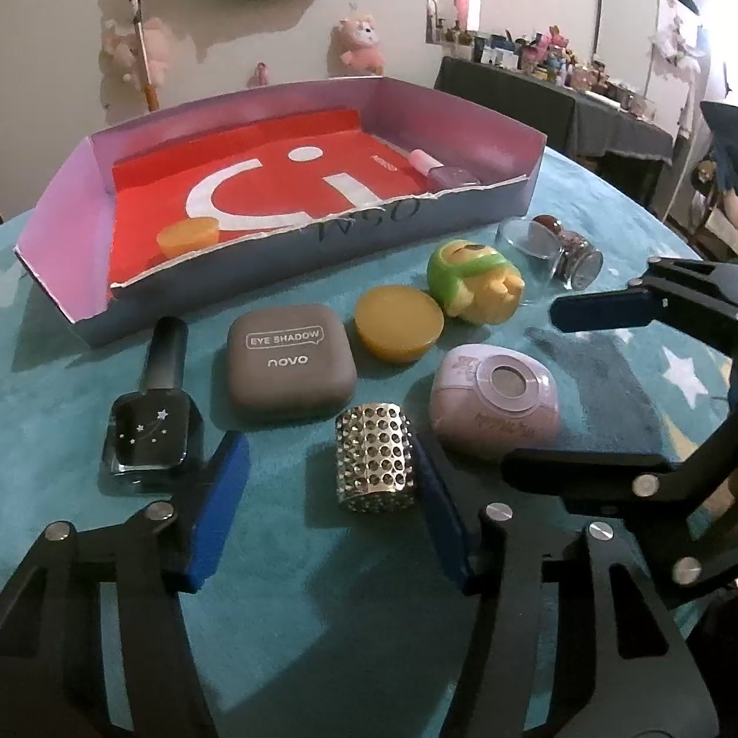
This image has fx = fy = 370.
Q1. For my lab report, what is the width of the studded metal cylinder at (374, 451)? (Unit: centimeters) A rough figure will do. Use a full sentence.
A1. In reality, the studded metal cylinder at (374, 451) is 2 centimeters wide.

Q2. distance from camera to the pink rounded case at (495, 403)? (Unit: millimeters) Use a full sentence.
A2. The camera sees the pink rounded case at (495, 403) at a depth of 110 millimeters.

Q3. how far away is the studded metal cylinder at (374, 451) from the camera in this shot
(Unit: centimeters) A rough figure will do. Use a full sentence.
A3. Along the camera's viewing axis, the studded metal cylinder at (374, 451) is 11 centimeters out.

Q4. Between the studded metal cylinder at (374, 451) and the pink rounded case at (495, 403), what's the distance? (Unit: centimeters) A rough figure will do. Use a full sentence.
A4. The distance separating the studded metal cylinder at (374, 451) and the pink rounded case at (495, 403) is roughly 4 centimeters.

